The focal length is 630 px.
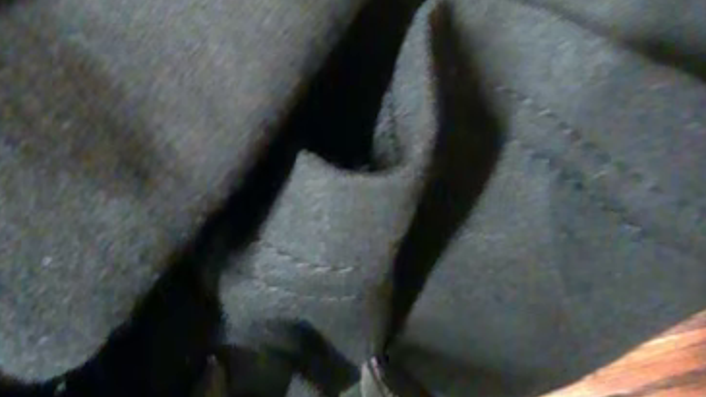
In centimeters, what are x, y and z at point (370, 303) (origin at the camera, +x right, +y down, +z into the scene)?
(0.2, 1.5, 9.5)

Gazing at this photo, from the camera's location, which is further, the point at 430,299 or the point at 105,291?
the point at 430,299

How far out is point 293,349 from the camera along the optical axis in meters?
0.100

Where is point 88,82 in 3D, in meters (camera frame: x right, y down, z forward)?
(-0.030, -0.013, 0.068)

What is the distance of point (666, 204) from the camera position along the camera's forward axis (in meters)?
0.081

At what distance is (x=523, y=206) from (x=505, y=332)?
0.020 metres

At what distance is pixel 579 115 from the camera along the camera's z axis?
85 mm

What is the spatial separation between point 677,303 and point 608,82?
31mm

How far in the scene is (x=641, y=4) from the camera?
87mm

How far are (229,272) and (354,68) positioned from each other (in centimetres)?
3.6

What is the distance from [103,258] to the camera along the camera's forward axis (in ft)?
0.222

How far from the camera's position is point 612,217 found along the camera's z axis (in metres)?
0.086

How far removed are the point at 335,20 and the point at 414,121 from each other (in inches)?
0.71

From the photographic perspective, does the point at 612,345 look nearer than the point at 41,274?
No

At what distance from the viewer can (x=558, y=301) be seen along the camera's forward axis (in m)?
0.095

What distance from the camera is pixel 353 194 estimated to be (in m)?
0.082

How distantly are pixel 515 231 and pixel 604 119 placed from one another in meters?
0.020

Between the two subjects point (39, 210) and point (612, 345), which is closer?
point (39, 210)

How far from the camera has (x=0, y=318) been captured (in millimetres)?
63

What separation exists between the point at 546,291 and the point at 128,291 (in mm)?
59

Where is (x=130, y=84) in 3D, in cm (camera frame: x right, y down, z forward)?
(-2.6, -1.3, 7.0)
